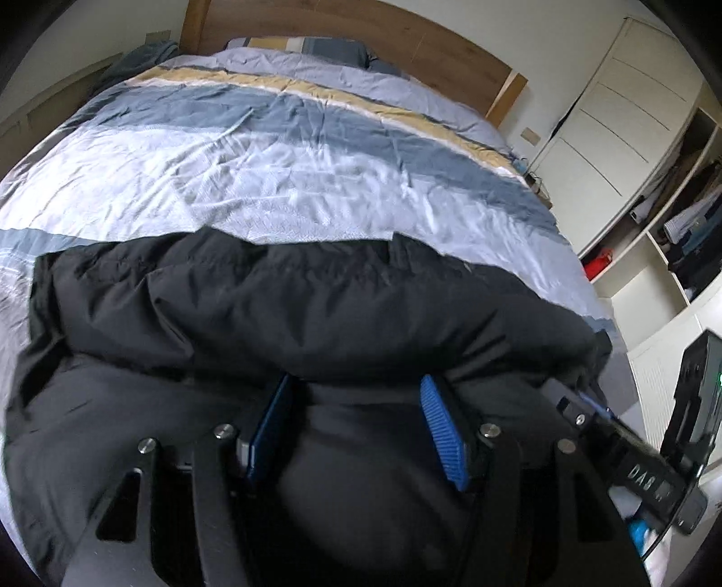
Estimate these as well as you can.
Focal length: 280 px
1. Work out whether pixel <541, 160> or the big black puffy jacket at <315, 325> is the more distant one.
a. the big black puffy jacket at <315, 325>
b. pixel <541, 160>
b
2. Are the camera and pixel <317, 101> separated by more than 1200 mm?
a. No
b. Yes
a
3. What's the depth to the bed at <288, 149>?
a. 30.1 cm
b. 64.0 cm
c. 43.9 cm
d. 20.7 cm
c
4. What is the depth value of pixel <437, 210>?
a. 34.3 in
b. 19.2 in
b
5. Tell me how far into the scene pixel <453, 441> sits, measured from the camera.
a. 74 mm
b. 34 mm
a
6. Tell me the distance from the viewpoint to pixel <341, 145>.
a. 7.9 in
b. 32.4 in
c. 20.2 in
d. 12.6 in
c
